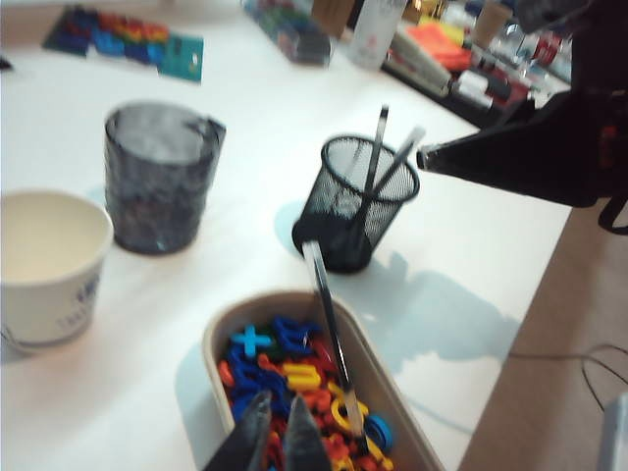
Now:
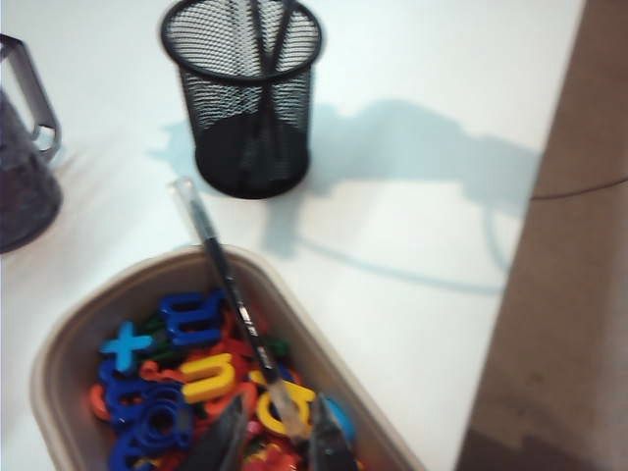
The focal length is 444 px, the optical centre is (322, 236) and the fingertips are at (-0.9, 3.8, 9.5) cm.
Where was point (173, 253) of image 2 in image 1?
[296, 289]
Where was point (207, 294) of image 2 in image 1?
[301, 324]
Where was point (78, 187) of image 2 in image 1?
[209, 228]
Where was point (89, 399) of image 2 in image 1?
[220, 369]
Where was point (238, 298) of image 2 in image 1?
[335, 329]
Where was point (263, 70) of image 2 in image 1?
[368, 191]
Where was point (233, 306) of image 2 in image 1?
[330, 334]
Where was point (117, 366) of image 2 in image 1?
[245, 351]
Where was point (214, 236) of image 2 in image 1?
[326, 286]
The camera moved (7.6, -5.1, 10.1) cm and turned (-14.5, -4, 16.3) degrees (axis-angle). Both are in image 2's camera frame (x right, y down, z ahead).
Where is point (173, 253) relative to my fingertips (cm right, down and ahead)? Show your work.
Match in image 1: (296, 289)
Lens distortion: small
Corrected for the turn = (296, 289) rotated by (14.5, 4, -16.3) degrees = (327, 178)
Parallax in x = 327 - 173 = 154 px
Pixels from centre = 327 - 322 = 5 px
Depth = (focal length * move right - pixels from centre * move ahead) / parallax = (444 * 7.6 - 5 * 10.1) / 154 = (3374.4 - 50.5) / 154 = 3323.9 / 154 = 21.6 cm
Right of the camera = (x - centre x) * depth / focal length = (173 - 322) * 21.6 / 444 = -7.2 cm
Down from the camera = (y - centre y) * depth / focal length = (253 - 236) * 21.6 / 444 = 0.8 cm
Offset = (right, down, depth) - fingertips = (-7.2, 0.8, 21.6) - (-0.9, 3.8, 9.5) = (-6.3, -3.0, 12.1) cm
Between the fingers? no
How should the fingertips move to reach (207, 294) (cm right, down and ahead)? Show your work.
Match in image 1: (301, 324)
Lens distortion: small
Corrected for the turn = (301, 324) rotated by (14.5, 4, -16.3) degrees = (341, 210)
Parallax in x = 341 - 207 = 134 px
Pixels from centre = 341 - 322 = 19 px
Depth = (focal length * move right - pixels from centre * move ahead) / parallax = (444 * 7.6 - 19 * 10.1) / 134 = (3374.4 - 191.9) / 134 = 3182.5 / 134 = 23.8 cm
Right of the camera = (x - centre x) * depth / focal length = (207 - 322) * 23.8 / 444 = -6.2 cm
Down from the camera = (y - centre y) * depth / focal length = (294 - 236) * 23.8 / 444 = 3.1 cm
Offset = (right, down, depth) - fingertips = (-6.2, 3.1, 23.8) - (-0.9, 3.8, 9.5) = (-5.3, -0.7, 14.3) cm
Between the fingers? no
